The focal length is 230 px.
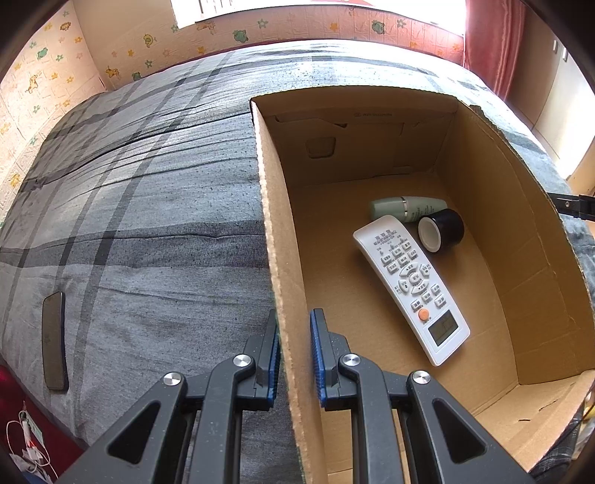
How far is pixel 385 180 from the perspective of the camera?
24.0 centimetres

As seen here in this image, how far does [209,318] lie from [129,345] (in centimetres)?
9.8

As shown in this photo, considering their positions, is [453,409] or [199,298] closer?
[453,409]

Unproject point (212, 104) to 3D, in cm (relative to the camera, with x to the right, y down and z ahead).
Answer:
(-17.3, -32.7, 38.5)

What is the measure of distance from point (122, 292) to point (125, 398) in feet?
0.386

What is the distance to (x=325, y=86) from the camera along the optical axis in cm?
15.1

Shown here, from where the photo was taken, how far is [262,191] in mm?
100

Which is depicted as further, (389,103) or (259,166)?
(389,103)

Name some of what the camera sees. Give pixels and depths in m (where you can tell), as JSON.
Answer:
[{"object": "cardboard box", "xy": [283, 238]}, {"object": "black jar", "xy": [443, 230], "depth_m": 0.170}, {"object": "bottle", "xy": [407, 209], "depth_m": 0.194}, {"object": "remote", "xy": [411, 283], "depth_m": 0.164}]

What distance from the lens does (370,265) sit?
19.5 cm

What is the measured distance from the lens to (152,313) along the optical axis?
189mm

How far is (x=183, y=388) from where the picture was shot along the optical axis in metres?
0.062

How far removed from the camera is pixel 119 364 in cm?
16.3

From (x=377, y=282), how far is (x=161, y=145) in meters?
0.414

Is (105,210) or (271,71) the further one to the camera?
(271,71)

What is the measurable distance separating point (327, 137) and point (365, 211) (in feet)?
0.274

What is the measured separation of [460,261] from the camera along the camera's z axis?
0.617ft

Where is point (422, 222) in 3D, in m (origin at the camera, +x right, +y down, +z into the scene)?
(0.120, -0.032, 0.187)
